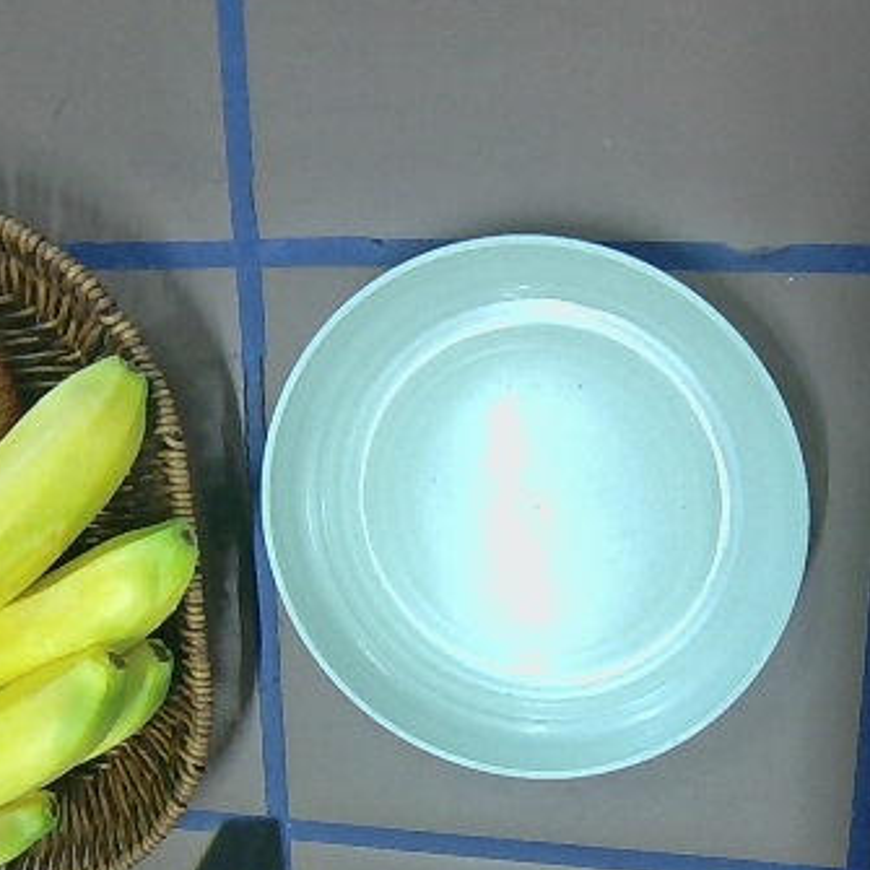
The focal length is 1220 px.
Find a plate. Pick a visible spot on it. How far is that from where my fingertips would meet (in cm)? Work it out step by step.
Where the fingertips would meet: pixel (647, 842), depth: about 15.9 cm
Plate: pixel (536, 512), depth: about 44.9 cm
Ahead = object depth - fingertip depth = 44.9 - 15.9 = 29.0 cm
Right of the fingertips: about -2.0 cm
Down from the fingertips: about -5.1 cm
Straight-line distance = sqrt(ahead^2 + right^2 + down^2) = sqrt(29.0^2 + (-2.0)^2 + (-5.1)^2) = 29.5 cm
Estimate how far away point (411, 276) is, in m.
0.417
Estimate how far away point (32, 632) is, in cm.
42.8
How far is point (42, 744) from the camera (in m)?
0.422
